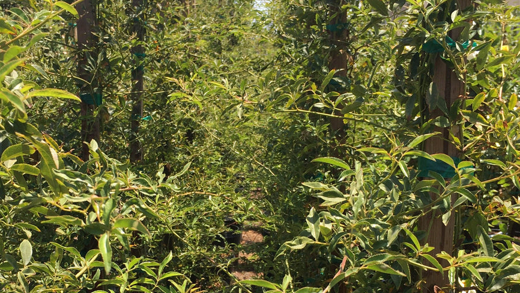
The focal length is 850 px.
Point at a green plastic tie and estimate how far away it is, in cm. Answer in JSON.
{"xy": [449, 43], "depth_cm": 120.0}
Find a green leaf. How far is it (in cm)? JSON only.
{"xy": [52, 94], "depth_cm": 97.4}
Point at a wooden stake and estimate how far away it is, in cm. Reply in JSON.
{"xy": [137, 73], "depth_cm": 187.2}
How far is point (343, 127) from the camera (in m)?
1.710
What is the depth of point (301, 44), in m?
1.781
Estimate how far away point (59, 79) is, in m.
1.601
